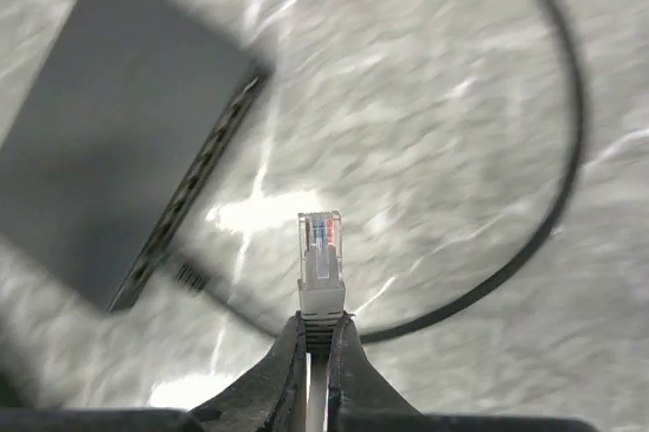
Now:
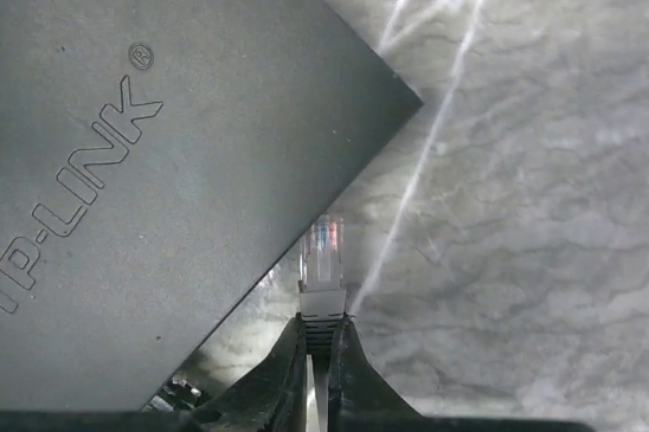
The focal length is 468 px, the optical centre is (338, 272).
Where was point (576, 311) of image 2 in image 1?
[385, 164]
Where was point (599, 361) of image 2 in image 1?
[410, 194]
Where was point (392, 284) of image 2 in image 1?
[275, 168]
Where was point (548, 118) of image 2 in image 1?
[335, 59]
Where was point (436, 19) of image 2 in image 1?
[268, 27]
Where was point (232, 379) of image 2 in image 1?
[195, 249]
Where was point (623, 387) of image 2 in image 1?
[432, 210]
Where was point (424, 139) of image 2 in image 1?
[275, 84]
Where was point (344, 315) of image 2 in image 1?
on the gripper
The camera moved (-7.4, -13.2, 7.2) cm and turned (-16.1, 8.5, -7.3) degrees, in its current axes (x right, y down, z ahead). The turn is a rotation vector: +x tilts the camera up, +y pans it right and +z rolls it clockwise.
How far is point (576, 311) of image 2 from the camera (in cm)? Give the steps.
In image 1: (385, 164)
Lens distortion: small
With the camera's turn undone = (385, 164) rotated by (16.1, -8.5, 7.3) degrees = (340, 16)
Parallax in y = 16 - 311 = -295 px
Pixels from centre = 16 - 272 = -256 px
Depth = (focal length × move down - pixels from centre × move ahead) / parallax = (468 × (-13.2) - (-256) × 7.2) / (-295) = (-6177.6 - (-1843.2)) / (-295) = -4334.4 / (-295) = 14.7 cm
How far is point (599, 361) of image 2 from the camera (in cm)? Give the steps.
In image 1: (410, 194)
Lens distortion: small
With the camera's turn undone = (410, 194) rotated by (16.1, -8.5, 7.3) degrees = (362, 57)
Parallax in y = 57 - 361 = -304 px
Pixels from centre = 57 - 272 = -215 px
Depth = (focal length × move down - pixels from centre × move ahead) / parallax = (468 × (-13.2) - (-215) × 7.2) / (-304) = (-6177.6 - (-1548)) / (-304) = -4629.6 / (-304) = 15.2 cm
